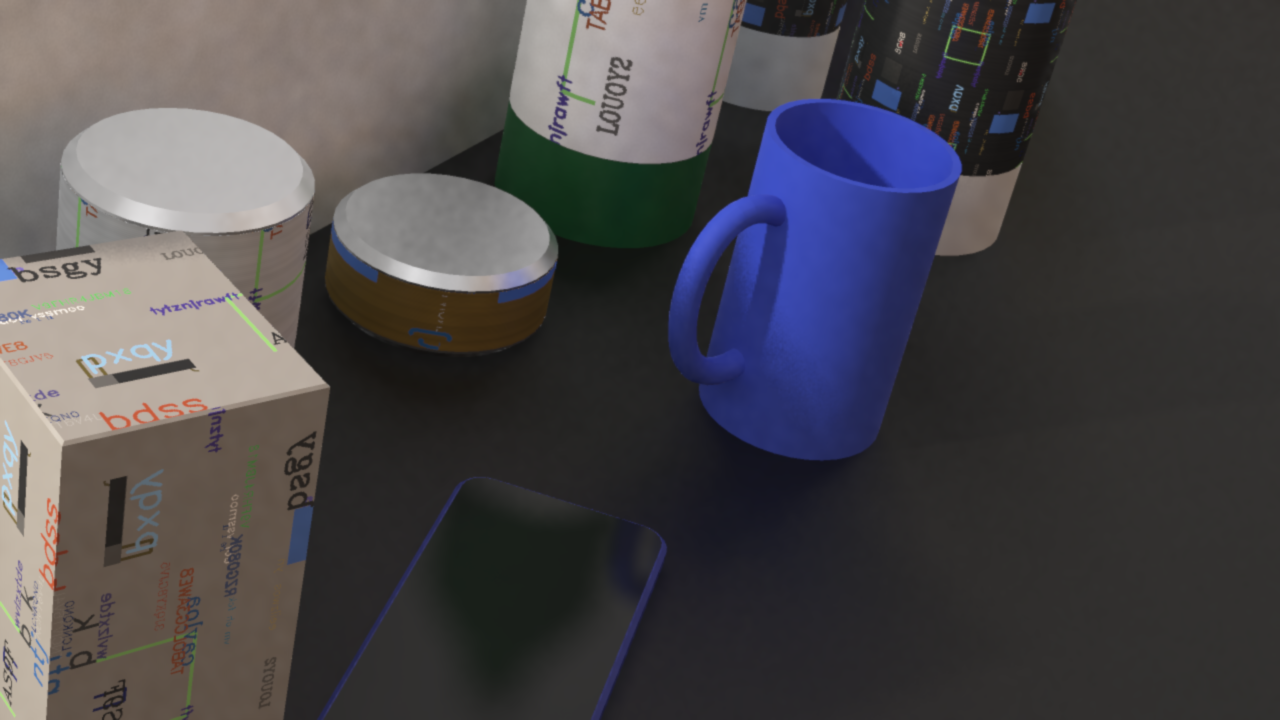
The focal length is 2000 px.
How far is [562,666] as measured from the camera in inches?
23.23

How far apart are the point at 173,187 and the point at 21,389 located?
134 millimetres

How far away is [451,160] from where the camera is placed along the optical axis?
87.0cm

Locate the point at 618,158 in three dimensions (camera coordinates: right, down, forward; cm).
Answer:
(-0.9, -8.2, 81.0)

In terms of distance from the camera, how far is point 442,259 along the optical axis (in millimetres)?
725

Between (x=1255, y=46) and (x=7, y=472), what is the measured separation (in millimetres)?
930

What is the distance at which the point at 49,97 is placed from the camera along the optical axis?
2.018 ft

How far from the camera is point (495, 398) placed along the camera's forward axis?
71.9cm

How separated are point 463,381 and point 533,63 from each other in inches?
6.13

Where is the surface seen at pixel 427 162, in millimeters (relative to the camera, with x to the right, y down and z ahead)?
(-91, -84, 854)

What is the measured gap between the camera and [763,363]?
27.98 inches

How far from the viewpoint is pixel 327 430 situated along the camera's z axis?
2.236 ft

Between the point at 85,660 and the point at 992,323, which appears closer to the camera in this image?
the point at 85,660

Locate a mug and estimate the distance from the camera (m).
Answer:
(817, 277), 0.687 m

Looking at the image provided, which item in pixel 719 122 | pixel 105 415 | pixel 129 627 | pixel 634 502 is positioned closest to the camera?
pixel 105 415

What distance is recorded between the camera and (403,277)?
0.71 meters

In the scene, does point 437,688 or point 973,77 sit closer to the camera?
point 437,688

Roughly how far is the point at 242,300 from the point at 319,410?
4.2cm
